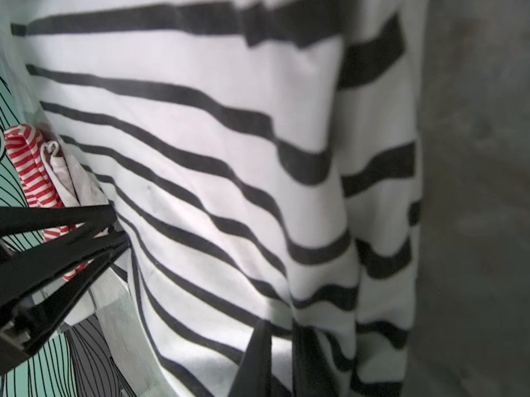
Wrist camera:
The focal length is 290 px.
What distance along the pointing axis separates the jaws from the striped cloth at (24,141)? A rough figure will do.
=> 24 centimeters
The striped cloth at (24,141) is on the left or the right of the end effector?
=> Left
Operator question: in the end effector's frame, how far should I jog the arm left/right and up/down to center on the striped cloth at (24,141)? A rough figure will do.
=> Left by 28 centimeters, down by 3 centimeters
